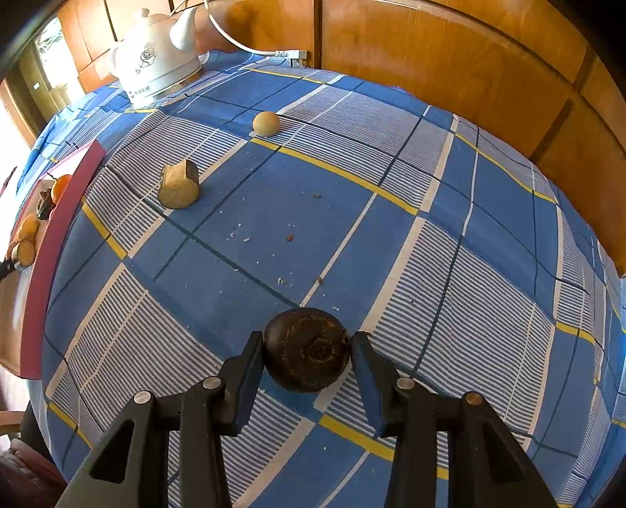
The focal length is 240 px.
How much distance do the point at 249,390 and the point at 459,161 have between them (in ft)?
0.869

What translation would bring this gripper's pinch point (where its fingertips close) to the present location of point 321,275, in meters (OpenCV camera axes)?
(0.007, -0.035, 0.019)

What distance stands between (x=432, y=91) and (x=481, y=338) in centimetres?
33.9

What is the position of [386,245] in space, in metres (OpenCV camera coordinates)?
(0.053, -0.018, 0.156)

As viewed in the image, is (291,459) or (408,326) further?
(408,326)

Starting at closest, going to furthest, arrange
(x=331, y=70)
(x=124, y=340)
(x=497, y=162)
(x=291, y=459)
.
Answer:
1. (x=291, y=459)
2. (x=124, y=340)
3. (x=497, y=162)
4. (x=331, y=70)

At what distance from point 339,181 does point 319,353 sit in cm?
13.2

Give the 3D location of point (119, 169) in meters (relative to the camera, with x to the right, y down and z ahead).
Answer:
(-0.198, -0.109, 0.178)

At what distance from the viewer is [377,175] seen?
180 millimetres

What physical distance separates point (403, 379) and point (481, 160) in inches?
10.28

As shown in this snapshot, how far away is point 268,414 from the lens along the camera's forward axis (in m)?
0.115

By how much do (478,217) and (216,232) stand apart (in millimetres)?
214

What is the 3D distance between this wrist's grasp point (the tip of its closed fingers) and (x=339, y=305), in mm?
27

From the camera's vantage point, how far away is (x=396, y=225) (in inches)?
6.39

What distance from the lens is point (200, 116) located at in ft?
0.714

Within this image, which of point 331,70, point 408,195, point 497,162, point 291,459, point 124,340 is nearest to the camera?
point 291,459

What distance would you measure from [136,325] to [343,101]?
0.991 feet

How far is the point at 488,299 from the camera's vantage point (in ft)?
0.461

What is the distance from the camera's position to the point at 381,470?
0.098 metres

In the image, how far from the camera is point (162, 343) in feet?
0.420

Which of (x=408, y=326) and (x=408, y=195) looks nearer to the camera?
(x=408, y=326)

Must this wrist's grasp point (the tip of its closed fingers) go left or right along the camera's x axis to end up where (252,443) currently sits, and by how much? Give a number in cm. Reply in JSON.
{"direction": "left", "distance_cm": 3.2}

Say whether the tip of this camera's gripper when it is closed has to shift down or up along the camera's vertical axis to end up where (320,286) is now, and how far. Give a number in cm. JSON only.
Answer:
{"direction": "up", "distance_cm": 2.9}

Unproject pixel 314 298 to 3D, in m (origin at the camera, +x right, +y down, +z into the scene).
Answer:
(0.004, 0.015, 0.142)

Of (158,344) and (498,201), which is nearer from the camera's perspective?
(158,344)

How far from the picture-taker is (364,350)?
0.101m

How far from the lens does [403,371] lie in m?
0.123
